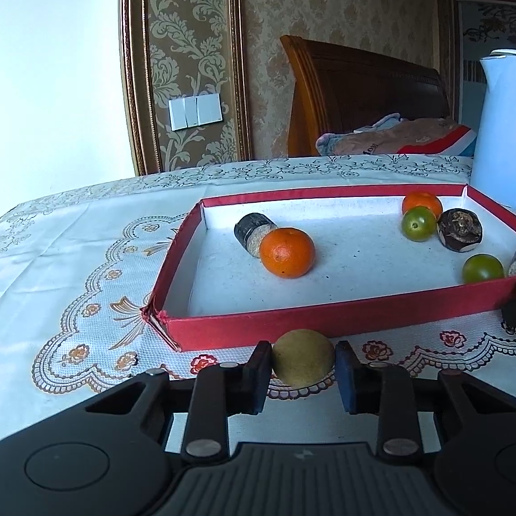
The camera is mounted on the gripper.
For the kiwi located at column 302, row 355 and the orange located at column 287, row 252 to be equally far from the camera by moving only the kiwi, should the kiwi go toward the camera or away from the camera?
away from the camera
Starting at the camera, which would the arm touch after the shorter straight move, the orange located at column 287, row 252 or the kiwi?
the kiwi
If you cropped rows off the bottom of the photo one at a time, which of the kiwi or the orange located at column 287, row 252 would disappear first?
the kiwi
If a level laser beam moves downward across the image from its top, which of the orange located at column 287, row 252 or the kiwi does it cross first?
the orange
